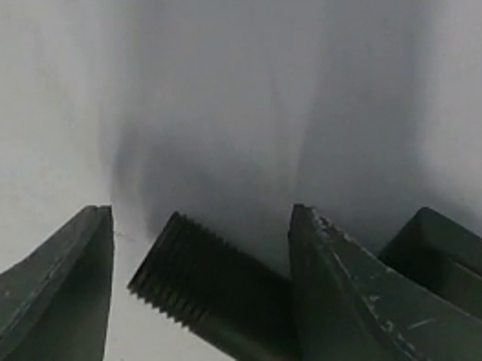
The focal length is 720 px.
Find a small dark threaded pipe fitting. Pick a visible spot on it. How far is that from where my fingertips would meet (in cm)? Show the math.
Where the fingertips would meet: pixel (200, 221), depth ≈ 14.9 cm
Small dark threaded pipe fitting: pixel (195, 277), depth ≈ 14.6 cm
Forward = object depth − fingertip depth = 14.6 − 14.9 = -0.3 cm
Right of the fingertips ≈ -0.1 cm
Down from the fingertips ≈ 1.1 cm
Total distance = √(forward² + right² + down²) = √((-0.3)² + (-0.1)² + 1.1²) = 1.1 cm
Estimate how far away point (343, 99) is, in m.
0.137
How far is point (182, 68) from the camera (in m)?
0.142
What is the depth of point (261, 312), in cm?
14.6
